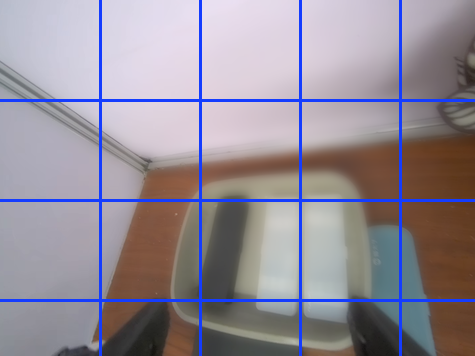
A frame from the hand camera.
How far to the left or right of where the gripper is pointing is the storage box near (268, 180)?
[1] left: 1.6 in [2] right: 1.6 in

2

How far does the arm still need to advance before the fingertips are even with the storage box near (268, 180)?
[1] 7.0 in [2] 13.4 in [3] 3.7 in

2

